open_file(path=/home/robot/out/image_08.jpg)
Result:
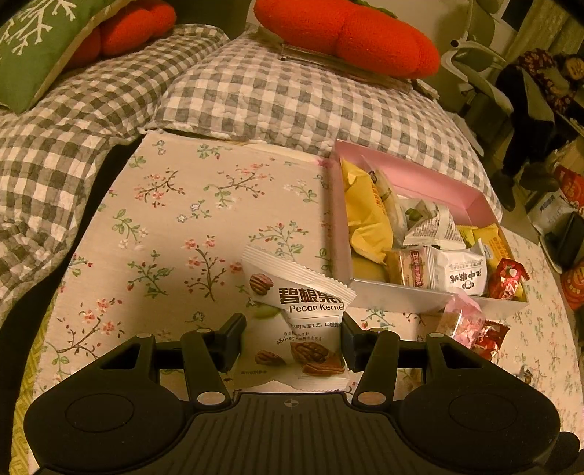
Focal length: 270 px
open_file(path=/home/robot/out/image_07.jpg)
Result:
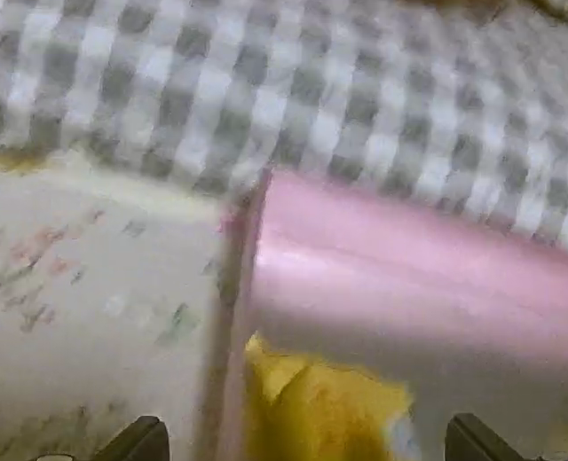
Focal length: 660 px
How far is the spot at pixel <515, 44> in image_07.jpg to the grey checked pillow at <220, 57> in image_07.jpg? 9.3 in or so.
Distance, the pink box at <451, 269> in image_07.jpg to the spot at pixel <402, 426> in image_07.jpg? I'd say 5.3 in.
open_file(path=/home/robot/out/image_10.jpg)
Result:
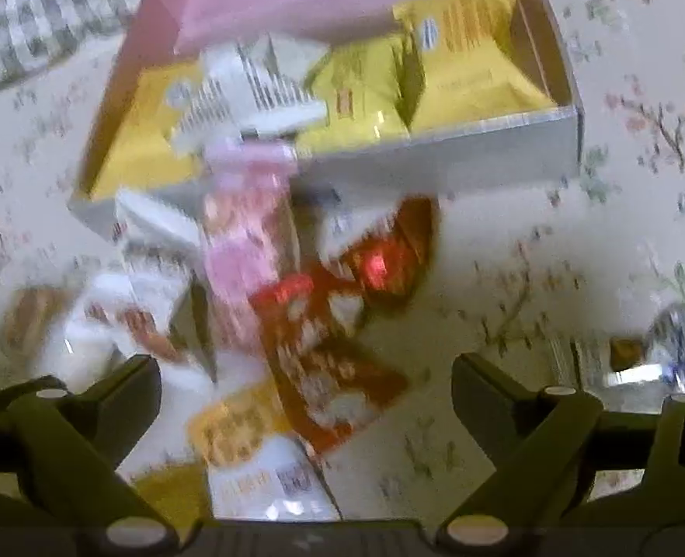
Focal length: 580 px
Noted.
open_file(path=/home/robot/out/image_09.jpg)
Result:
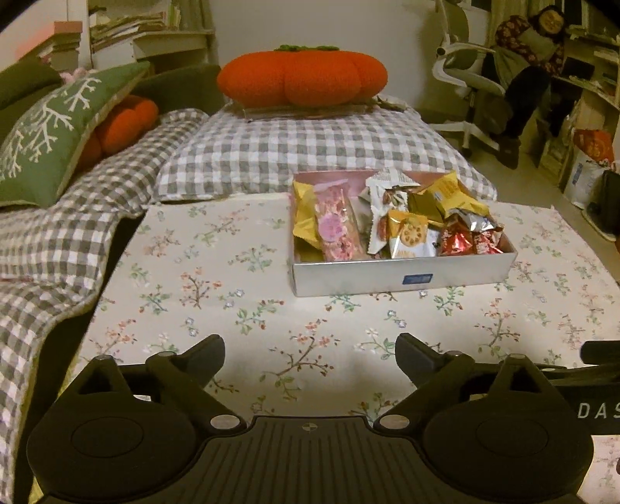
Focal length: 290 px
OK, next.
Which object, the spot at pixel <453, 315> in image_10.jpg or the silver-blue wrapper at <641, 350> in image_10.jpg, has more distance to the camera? Looks like the spot at pixel <453, 315> in image_10.jpg.
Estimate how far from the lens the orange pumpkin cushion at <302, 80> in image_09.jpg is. Roughly 16.8 in from the viewpoint.
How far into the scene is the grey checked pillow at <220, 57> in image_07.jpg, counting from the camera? Roughly 12.4 in from the viewpoint.
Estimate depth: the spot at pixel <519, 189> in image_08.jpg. That's 54.5 in.
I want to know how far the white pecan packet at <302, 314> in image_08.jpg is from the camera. Depth: 5.1 in.
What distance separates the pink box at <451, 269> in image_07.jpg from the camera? Its depth is about 13.3 in.
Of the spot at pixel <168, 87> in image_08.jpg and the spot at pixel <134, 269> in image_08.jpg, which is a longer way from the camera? The spot at pixel <168, 87> in image_08.jpg is more distant.
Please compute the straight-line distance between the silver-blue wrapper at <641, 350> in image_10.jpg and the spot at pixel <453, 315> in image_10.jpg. Roughly 3.1 in in a straight line.
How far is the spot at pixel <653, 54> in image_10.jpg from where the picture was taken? Estimated at 10.2 in.
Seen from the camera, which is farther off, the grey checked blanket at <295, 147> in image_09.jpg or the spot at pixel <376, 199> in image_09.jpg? I'd go with the grey checked blanket at <295, 147> in image_09.jpg.
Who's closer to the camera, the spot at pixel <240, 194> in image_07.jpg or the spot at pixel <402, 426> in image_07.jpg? The spot at pixel <402, 426> in image_07.jpg, it seems.
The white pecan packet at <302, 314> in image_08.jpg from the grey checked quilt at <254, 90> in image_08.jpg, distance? Around 11.5 in.
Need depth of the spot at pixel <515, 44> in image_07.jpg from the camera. Roughly 17.3 in from the viewpoint.
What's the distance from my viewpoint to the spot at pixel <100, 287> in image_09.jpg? Depth: 11.1 in.
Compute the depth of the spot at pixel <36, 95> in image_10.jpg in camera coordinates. It's 16.2 in away.
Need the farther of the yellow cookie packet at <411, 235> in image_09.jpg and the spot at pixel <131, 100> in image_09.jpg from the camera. Farther: the spot at pixel <131, 100> in image_09.jpg
